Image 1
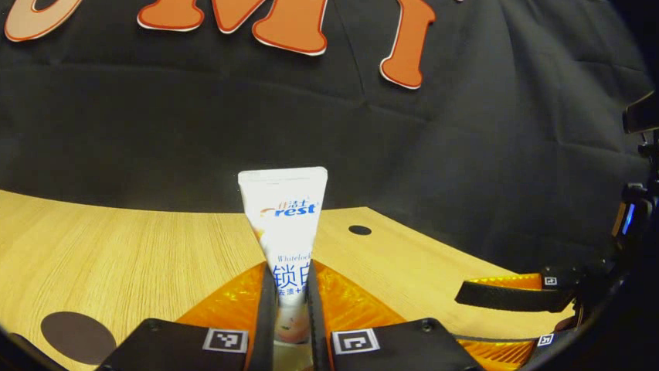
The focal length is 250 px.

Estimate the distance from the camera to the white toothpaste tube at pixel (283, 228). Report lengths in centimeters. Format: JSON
{"result_cm": 11.1}

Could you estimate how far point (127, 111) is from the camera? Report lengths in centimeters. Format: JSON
{"result_cm": 30.6}

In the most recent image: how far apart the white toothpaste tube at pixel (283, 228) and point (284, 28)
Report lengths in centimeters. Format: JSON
{"result_cm": 44.4}

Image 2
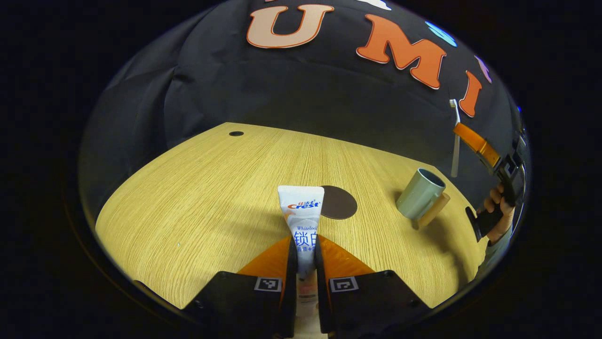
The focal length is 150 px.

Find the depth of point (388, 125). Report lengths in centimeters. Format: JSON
{"result_cm": 55.9}

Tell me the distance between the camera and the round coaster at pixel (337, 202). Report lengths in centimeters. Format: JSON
{"result_cm": 31.9}

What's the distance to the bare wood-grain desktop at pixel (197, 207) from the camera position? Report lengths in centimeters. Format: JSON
{"result_cm": 22.9}

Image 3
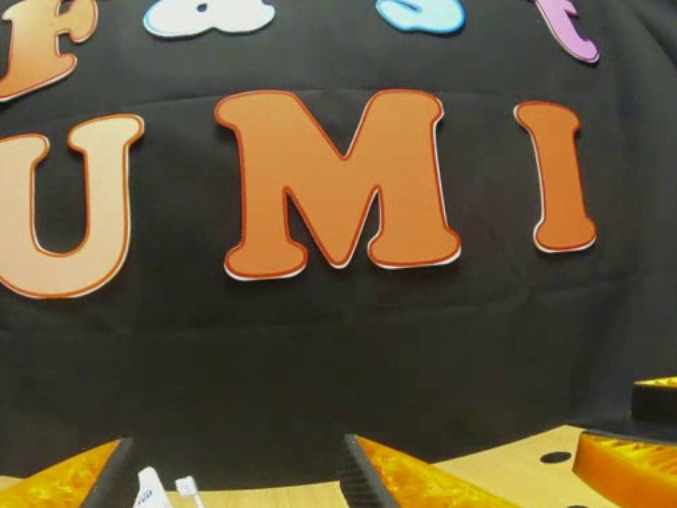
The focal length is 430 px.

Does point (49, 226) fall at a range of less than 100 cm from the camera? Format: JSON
{"result": true}

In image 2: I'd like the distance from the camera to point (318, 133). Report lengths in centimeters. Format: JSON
{"result_cm": 63.3}

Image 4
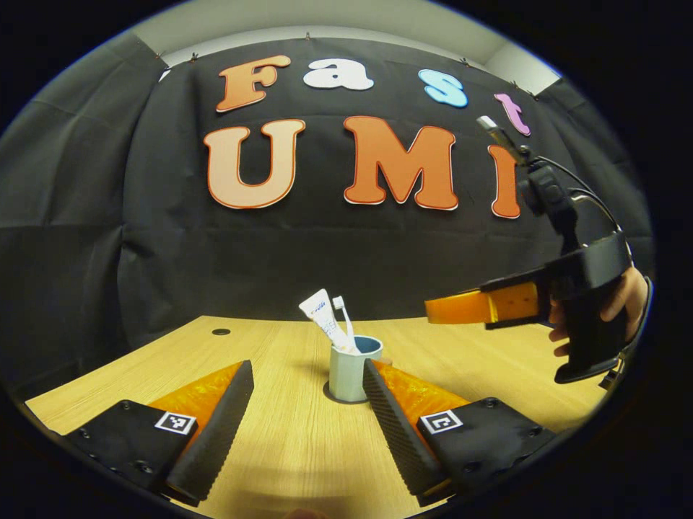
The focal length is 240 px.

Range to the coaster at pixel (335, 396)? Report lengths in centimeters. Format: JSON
{"result_cm": 32.5}

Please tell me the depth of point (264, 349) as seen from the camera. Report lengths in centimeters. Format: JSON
{"result_cm": 49.0}

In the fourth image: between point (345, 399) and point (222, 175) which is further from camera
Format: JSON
{"result": "point (222, 175)"}

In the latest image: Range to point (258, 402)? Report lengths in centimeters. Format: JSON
{"result_cm": 28.5}

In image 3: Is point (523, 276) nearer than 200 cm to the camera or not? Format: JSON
{"result": true}

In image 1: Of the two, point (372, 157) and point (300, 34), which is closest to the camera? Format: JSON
{"result": "point (300, 34)"}

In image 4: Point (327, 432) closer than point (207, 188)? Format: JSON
{"result": true}

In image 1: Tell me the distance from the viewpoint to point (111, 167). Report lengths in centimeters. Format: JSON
{"result_cm": 33.3}

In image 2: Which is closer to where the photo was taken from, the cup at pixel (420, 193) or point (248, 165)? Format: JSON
{"result": "cup at pixel (420, 193)"}

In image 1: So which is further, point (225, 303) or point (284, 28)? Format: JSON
{"result": "point (284, 28)"}

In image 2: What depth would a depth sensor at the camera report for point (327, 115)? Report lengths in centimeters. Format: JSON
{"result_cm": 57.3}

